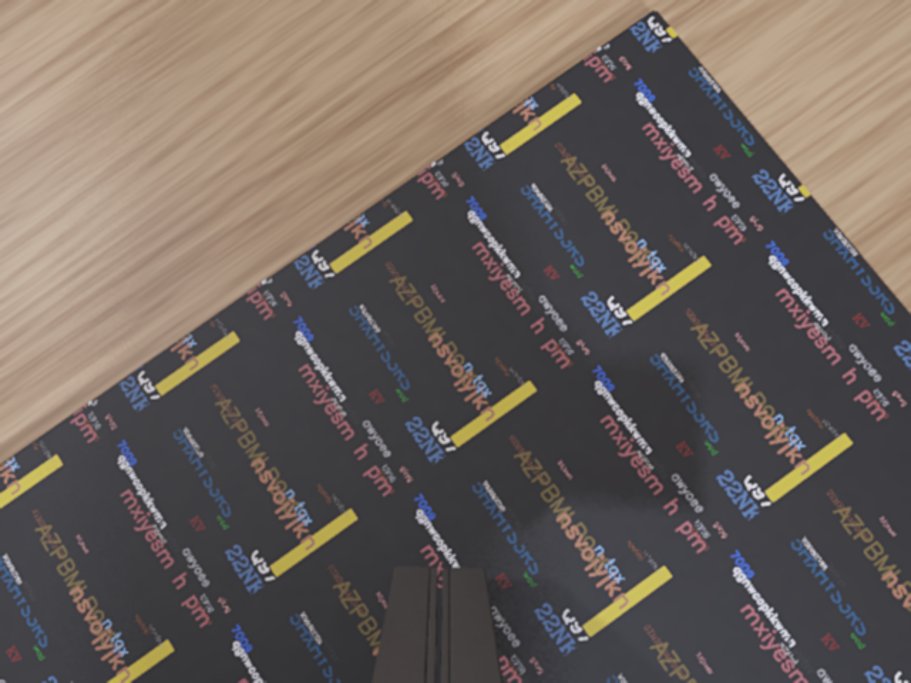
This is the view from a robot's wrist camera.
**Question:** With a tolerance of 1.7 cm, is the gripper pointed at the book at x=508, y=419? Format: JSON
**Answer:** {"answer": false}

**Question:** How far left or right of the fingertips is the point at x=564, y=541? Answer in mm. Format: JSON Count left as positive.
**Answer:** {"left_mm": -28}

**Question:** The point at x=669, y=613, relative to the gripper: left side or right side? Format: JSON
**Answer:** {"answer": "right"}

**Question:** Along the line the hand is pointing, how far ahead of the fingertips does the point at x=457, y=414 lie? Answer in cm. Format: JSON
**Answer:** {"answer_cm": 3.0}

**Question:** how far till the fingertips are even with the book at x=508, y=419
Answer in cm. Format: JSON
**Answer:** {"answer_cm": 2.9}

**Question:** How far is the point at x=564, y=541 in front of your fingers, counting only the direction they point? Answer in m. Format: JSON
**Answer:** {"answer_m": 0.015}

